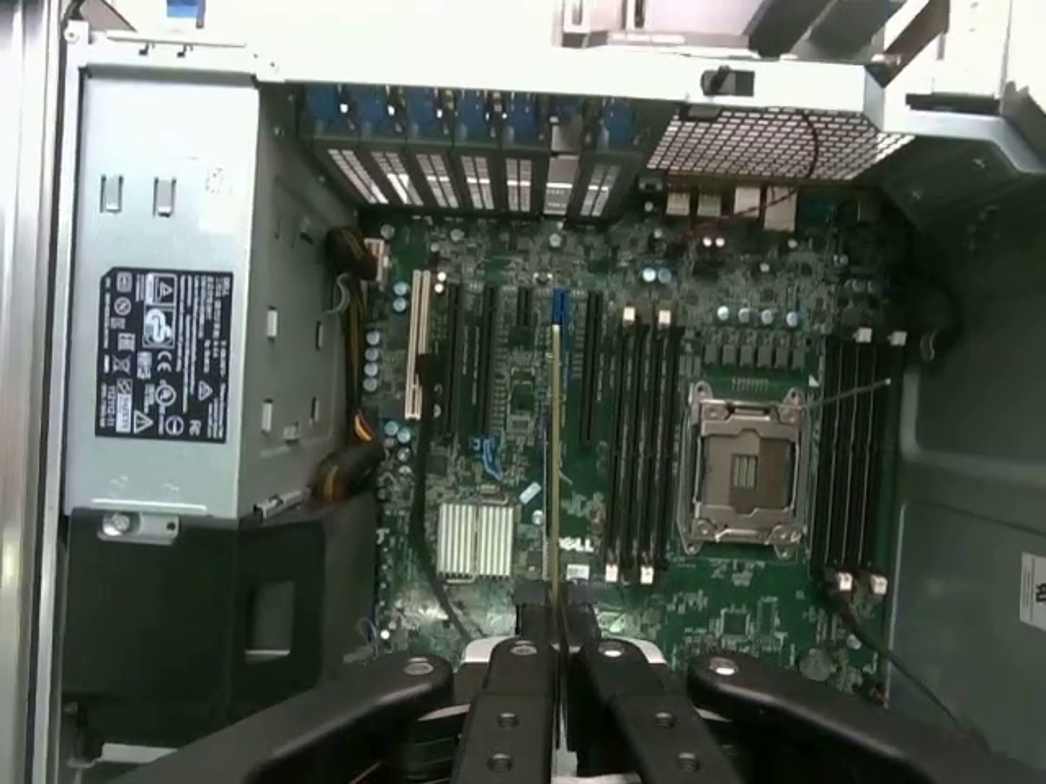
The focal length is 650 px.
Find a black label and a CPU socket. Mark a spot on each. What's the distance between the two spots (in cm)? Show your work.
Black label: pixel (165, 350), depth: about 23.9 cm
CPU socket: pixel (744, 474), depth: about 38.2 cm
Gap in the image plane: about 27.3 cm
Depth gap = 38.2 - 23.9 = 14.3 cm
Distance = sqrt(gap in the image plane^2 + depth gap^2) = sqrt(27.3^2 + 14.3^2) = 30.8 cm
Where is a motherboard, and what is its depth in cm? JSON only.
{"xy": [523, 392], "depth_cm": 38.5}
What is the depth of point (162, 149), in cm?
23.7
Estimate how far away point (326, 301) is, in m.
0.33
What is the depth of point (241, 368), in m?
0.24
